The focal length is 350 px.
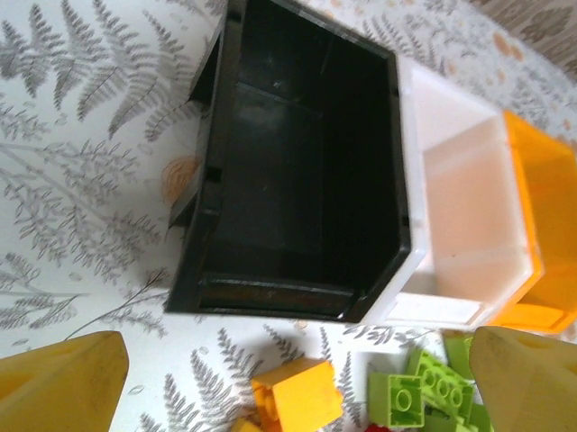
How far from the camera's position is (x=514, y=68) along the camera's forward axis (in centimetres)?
51.8

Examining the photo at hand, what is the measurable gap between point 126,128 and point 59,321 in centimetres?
11.6

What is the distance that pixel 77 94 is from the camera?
20.6 cm

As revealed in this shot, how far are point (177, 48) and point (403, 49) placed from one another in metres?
0.257

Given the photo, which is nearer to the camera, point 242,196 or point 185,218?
point 185,218

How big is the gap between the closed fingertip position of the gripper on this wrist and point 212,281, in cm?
8.3

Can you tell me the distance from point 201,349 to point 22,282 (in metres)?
0.097

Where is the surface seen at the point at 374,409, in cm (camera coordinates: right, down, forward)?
(5.6, 13.1, 23.6)

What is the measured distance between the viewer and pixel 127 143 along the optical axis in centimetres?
21.3

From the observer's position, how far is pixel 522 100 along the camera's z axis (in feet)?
1.645

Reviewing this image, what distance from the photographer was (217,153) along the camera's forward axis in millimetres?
152

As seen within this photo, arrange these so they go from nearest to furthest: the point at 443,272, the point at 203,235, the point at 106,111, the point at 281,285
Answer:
the point at 203,235 < the point at 281,285 < the point at 106,111 < the point at 443,272

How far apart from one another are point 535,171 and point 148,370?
0.419 meters

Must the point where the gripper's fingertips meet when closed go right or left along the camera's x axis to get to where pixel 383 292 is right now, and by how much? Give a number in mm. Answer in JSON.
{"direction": "right", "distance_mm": 54}

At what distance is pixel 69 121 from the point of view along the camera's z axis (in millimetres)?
200

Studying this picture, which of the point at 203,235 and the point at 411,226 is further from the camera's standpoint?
the point at 411,226

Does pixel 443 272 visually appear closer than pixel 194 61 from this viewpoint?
No

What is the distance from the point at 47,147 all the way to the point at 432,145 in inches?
12.09

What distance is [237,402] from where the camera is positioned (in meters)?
0.204

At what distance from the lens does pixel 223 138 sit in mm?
156

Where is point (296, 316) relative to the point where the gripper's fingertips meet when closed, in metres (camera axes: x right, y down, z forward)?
(0.001, 0.023, 0.107)

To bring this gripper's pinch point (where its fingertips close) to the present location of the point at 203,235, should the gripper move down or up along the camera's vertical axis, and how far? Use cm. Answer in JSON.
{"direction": "up", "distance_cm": 2.6}

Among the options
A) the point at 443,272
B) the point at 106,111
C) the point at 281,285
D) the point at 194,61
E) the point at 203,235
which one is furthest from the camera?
the point at 443,272

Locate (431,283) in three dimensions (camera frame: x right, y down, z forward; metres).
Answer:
(0.122, 0.058, 0.306)

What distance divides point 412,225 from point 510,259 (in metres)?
0.111

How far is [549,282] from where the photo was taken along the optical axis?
35.7 centimetres

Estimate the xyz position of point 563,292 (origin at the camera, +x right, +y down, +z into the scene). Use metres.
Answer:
(0.270, 0.076, 0.344)
